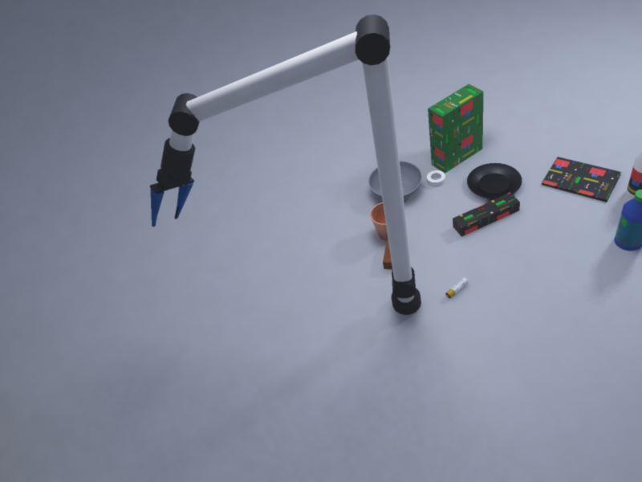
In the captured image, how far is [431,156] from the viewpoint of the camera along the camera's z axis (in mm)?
1732

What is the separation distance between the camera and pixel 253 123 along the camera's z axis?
2.105 meters

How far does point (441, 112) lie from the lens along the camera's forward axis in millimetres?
1579

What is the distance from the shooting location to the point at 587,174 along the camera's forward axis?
1589mm

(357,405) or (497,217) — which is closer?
(357,405)

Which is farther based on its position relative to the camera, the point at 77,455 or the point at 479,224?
the point at 479,224

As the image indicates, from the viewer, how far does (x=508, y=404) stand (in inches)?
47.42

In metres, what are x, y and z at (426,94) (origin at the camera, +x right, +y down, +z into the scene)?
(0.378, -0.524, 2.015)

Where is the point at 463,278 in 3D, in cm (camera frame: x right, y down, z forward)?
(36.1, 9.5, 142.6)

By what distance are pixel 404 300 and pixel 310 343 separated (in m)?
0.258

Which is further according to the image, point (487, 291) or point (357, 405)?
point (487, 291)

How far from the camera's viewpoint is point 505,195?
5.127 ft

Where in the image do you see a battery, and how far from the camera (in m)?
(457,287), 1.410 m

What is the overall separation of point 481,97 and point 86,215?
134.3 centimetres

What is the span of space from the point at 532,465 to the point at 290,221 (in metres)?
0.935

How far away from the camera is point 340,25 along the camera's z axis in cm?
248.6

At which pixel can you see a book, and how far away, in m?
[582, 179], 1.581 m

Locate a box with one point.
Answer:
(485,214)

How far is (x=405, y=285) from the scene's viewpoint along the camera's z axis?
4.346 ft

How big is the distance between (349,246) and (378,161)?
550mm
